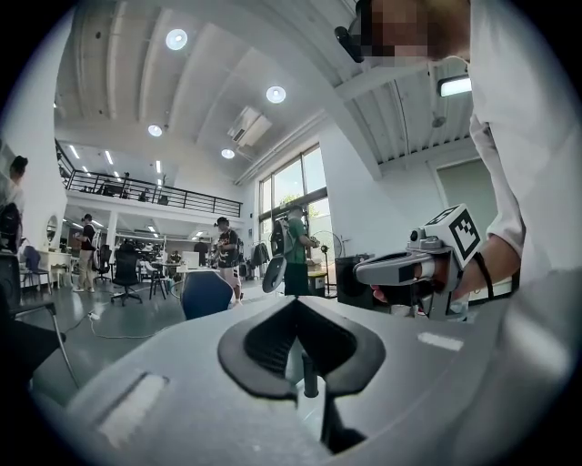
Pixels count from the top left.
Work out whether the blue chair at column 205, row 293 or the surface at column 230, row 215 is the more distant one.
The surface at column 230, row 215 is deeper.
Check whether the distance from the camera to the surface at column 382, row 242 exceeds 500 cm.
No.
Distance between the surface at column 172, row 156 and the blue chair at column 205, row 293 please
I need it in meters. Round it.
Somewhere around 6.71 m.
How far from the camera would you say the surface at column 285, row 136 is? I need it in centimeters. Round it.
Maybe 412 cm.
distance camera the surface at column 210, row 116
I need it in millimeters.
Estimated at 3760 mm.
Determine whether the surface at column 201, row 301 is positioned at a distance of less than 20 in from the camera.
No.
